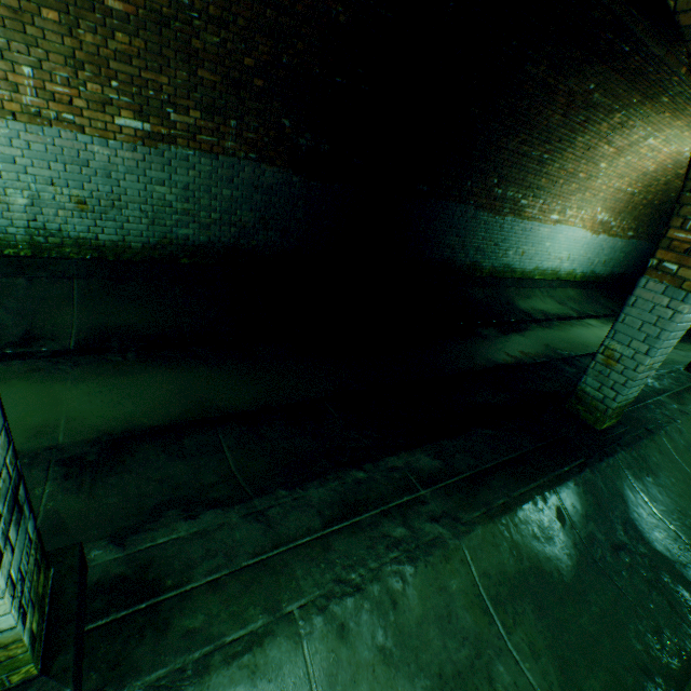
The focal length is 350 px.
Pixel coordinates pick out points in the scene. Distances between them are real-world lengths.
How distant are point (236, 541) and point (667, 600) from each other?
11.2 ft

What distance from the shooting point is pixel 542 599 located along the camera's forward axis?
248 centimetres

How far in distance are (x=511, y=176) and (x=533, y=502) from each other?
24.8 ft

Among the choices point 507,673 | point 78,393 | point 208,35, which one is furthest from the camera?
point 208,35

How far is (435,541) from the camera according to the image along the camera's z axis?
242 cm

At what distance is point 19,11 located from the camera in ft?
11.4

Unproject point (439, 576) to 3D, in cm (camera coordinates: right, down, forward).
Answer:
(62, 152, 229)

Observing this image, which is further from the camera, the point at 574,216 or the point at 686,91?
the point at 574,216

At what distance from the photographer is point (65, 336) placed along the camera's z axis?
4.16 metres

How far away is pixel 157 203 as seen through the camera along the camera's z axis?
4.96 metres

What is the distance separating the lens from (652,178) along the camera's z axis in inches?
399

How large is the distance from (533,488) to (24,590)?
11.1 feet

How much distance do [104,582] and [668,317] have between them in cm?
467

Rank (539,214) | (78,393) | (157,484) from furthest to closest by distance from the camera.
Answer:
(539,214), (78,393), (157,484)

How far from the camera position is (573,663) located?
2230 mm

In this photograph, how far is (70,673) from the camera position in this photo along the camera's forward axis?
134 cm

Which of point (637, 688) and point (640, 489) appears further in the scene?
point (640, 489)

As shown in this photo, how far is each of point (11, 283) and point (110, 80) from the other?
2788mm

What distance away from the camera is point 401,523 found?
249 centimetres

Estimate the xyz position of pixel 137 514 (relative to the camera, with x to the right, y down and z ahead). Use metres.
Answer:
(-1.39, 1.13, 2.31)

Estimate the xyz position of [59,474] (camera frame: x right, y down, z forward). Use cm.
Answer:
(-218, 98, 263)

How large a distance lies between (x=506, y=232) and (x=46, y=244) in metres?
9.42

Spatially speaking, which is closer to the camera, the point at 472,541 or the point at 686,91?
the point at 472,541
